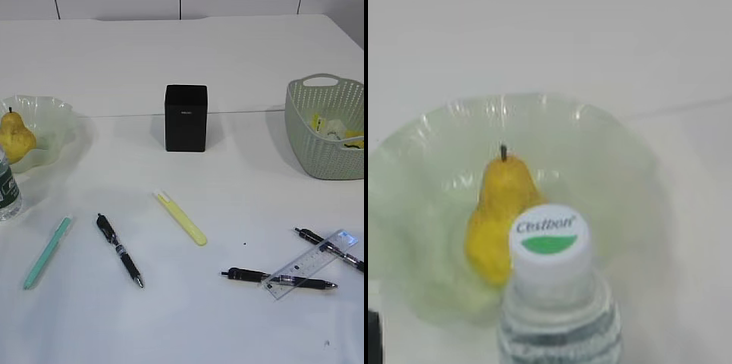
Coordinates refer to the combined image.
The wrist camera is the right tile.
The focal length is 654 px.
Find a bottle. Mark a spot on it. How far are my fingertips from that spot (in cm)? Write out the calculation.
Where the fingertips would meet: at (562, 356), depth ≈ 12.0 cm
Bottle: at (559, 352), depth ≈ 27.9 cm
Forward = object depth - fingertip depth = 27.9 - 12.0 = 15.9 cm
Right of the fingertips ≈ 0.1 cm
Down from the fingertips ≈ 4.0 cm
Distance = sqrt(forward^2 + right^2 + down^2) = sqrt(15.9^2 + 0.1^2 + 4.0^2) = 16.4 cm
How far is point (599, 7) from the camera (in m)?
0.71
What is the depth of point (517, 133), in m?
0.52
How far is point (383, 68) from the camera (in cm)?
66.0
